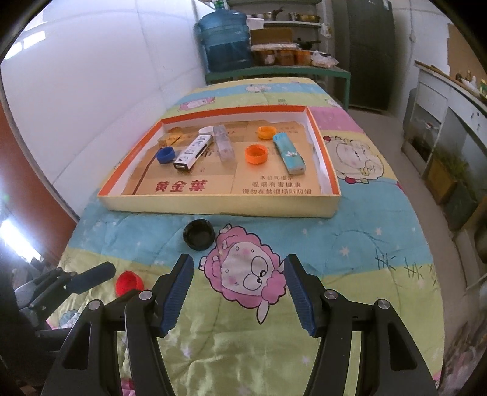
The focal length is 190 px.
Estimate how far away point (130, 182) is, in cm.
26.1
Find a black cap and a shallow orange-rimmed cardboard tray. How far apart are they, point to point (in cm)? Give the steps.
Black cap: pixel (198, 234), depth ≈ 17.7 cm
Shallow orange-rimmed cardboard tray: pixel (320, 201), depth ≈ 15.8 cm
Gap in the image plane ≈ 11.6 cm
Depth gap = 17.7 − 15.8 = 1.9 cm
Distance = √(gap in the image plane² + depth gap²) = √(11.6² + 1.9²) = 11.8 cm
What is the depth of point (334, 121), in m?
0.311
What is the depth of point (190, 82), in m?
0.669
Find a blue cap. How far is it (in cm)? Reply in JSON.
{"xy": [166, 154], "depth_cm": 27.7}
